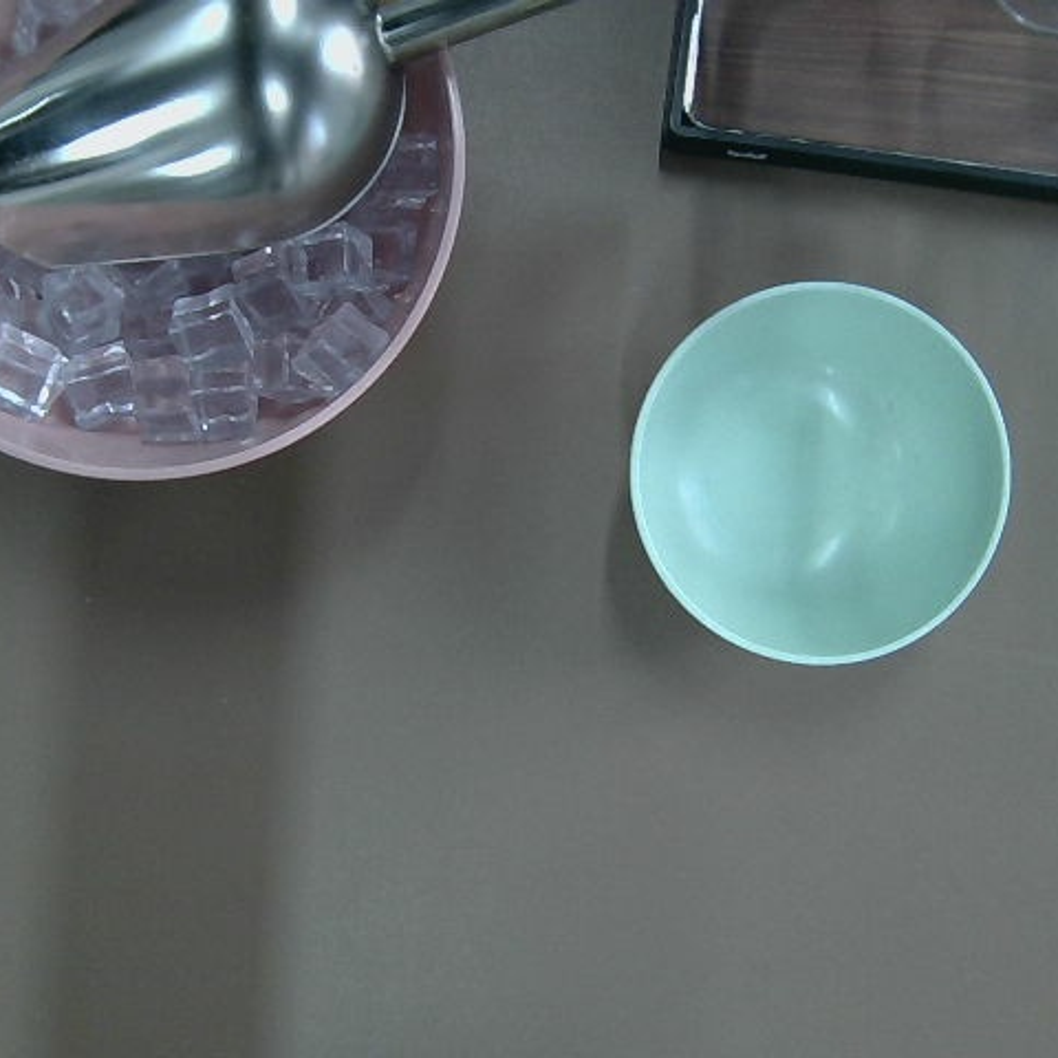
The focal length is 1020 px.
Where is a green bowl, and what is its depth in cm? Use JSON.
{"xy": [818, 450], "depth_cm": 40.8}
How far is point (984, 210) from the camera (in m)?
0.421
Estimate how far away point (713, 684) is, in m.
0.415
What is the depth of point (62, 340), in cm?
34.9
